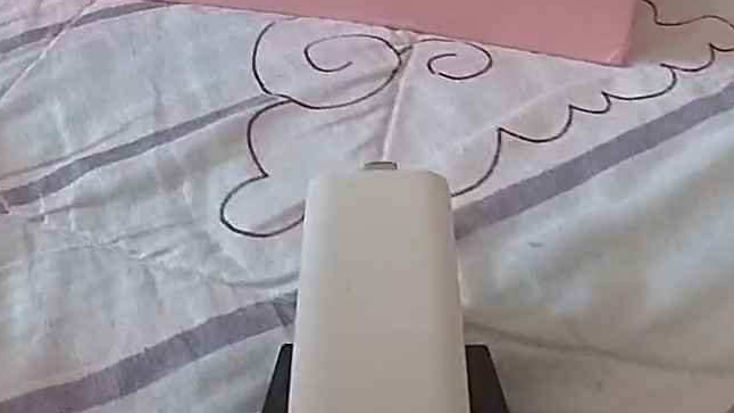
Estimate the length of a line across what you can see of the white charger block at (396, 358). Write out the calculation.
Real size: about 2.2 cm
Opposite edges: (292, 366), (465, 353)
Size in pixels = sqrt((465 - 292)^2 + (366 - 353)^2) = 173 px
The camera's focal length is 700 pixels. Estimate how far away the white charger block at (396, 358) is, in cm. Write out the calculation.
Depth = focal length * real size / size in pixels = 700 * 2.2 / 173 = 8.9 cm
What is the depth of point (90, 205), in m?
0.153
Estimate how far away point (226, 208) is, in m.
0.152
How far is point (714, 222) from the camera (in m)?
0.145
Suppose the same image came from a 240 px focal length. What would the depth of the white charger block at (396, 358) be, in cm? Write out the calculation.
Depth = focal length * real size / size in pixels = 240 * 2.2 / 173 = 3.1 cm
